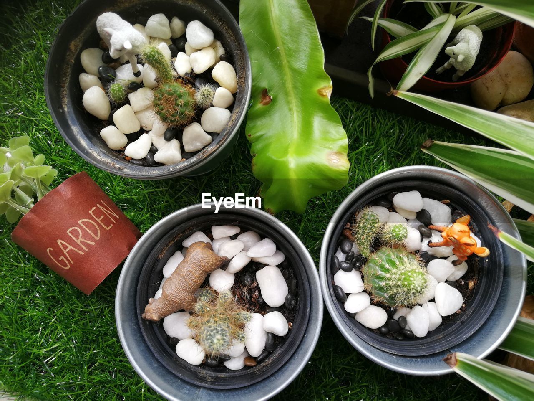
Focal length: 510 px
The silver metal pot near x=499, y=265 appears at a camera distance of 31.5 centimeters.
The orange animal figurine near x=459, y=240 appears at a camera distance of 28.9 centimeters.
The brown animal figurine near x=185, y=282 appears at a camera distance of 30.3 centimeters.
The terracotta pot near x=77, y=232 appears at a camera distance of 31.0 centimeters.
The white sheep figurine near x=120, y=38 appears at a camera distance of 26.6 centimeters.
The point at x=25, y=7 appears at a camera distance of 37.4 centimeters.
